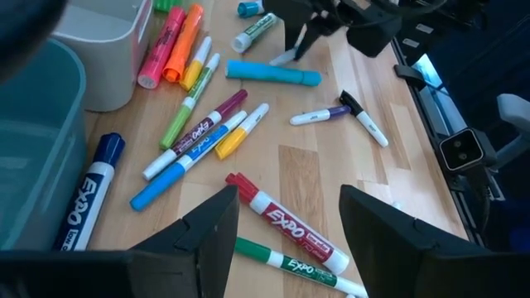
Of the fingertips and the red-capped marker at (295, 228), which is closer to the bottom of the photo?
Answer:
the red-capped marker at (295, 228)
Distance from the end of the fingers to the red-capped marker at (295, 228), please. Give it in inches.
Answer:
4.6 inches
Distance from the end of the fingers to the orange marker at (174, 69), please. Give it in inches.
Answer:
8.0 inches
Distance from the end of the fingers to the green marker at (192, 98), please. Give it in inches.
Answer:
7.0 inches
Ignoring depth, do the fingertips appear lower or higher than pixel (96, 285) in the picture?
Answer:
higher
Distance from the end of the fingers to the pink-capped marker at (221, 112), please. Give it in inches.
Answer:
6.7 inches
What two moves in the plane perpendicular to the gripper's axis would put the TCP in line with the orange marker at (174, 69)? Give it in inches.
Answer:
left: 3.9 inches / up: 1.6 inches
